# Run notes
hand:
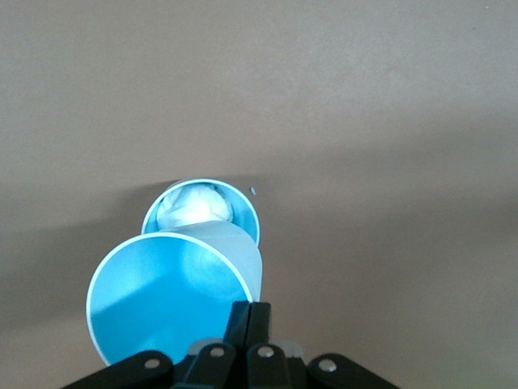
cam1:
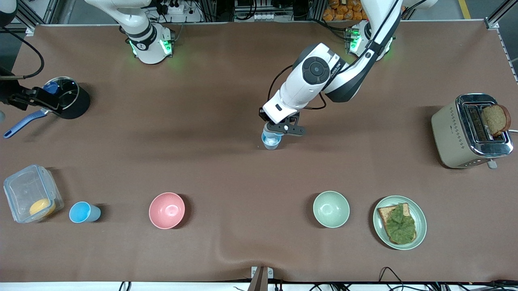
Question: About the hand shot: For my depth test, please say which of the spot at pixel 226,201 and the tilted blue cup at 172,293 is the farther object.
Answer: The spot at pixel 226,201.

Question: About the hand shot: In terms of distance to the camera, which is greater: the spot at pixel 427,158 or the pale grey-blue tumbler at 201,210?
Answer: The spot at pixel 427,158.

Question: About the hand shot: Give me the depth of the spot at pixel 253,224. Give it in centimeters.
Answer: Approx. 31.5 cm.

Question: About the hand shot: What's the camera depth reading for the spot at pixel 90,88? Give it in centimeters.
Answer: Approx. 28.5 cm.

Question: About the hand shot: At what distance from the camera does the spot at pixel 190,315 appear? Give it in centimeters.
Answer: Approx. 21.4 cm.

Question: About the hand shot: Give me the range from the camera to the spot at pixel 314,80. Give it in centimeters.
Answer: Approx. 32.6 cm.

